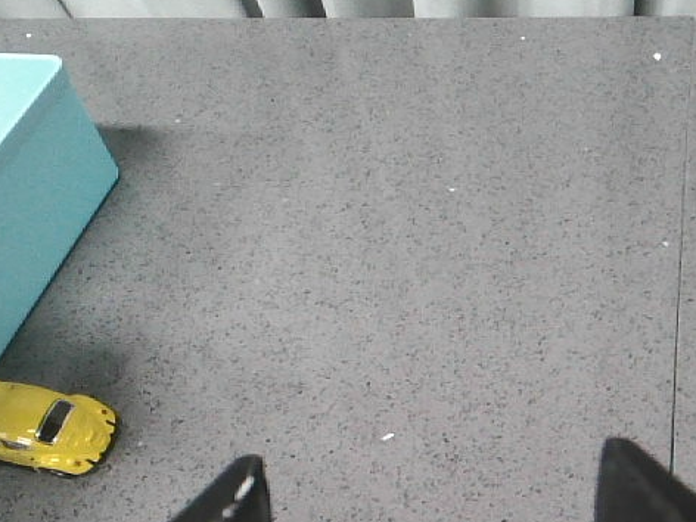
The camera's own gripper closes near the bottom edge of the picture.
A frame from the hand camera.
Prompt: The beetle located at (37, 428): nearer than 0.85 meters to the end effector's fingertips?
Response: Yes

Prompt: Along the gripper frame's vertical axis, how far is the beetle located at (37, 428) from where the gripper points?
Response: Down 0.136 meters

